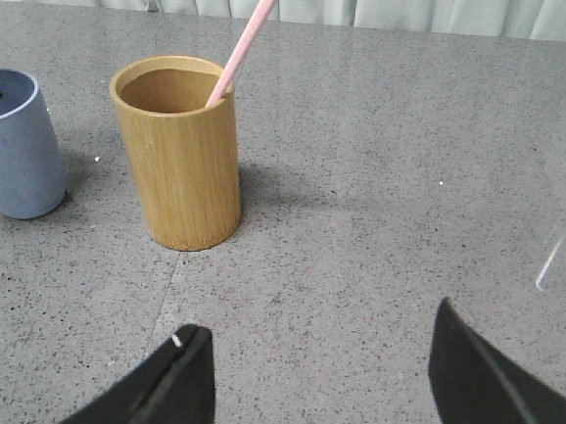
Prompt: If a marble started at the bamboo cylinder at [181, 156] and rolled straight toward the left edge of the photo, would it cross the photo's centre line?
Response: No

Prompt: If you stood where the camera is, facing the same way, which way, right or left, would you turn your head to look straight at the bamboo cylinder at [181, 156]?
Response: Left

